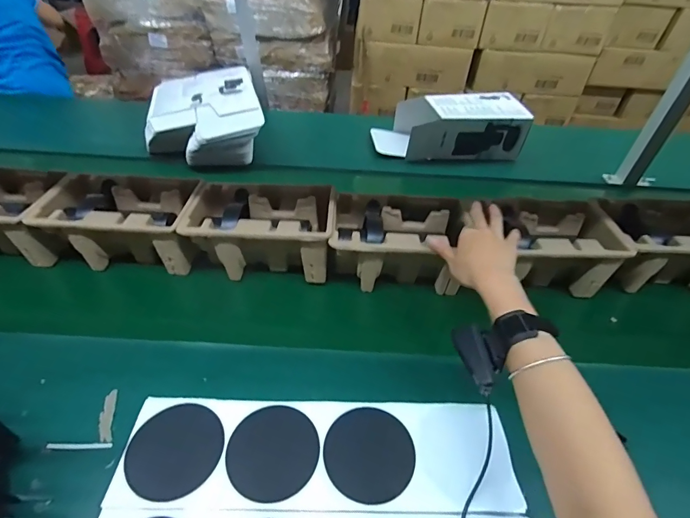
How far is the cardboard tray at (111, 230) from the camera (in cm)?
62.3
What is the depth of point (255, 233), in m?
0.571
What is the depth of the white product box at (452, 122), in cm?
95.2
